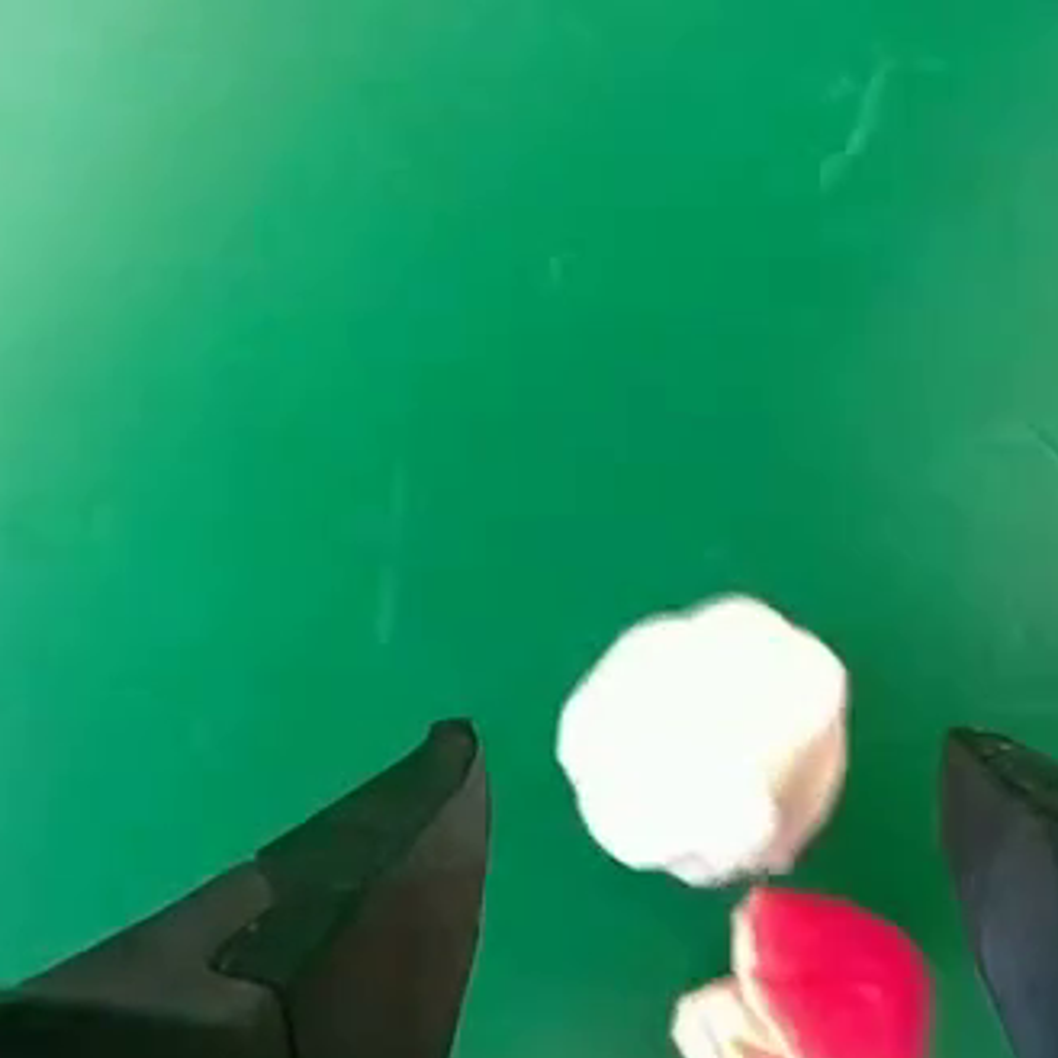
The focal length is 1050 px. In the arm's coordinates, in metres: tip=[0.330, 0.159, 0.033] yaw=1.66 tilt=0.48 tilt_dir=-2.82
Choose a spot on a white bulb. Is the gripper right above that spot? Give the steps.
White bulb: at (702, 738)
Going straight down, the gripper lands at: (728, 756)
Offset right in the image ≈ -0.004 m
Offset up in the image ≈ 0.003 m
Image right, in the arm's axes = (cos(yaw), sin(yaw)) = (cos(1.66), sin(1.66)) = (-0.089, 0.996)
Image up, in the arm's axes = (-sin(yaw), cos(yaw)) = (-0.996, -0.089)
Move = offset right · image right + offset up · image up = -0.004 · (-0.089, 0.996) + 0.003 · (-0.996, -0.089) = (-0.003, -0.004) m
New position = tip + move = (0.330, 0.159) + (-0.003, -0.004) = (0.327, 0.155) m
Distance to move = √((-0.003)² + (-0.004)²) = 0.005 m
Lined up (within 0.02 m)? 0.005 < 0.02, so yes
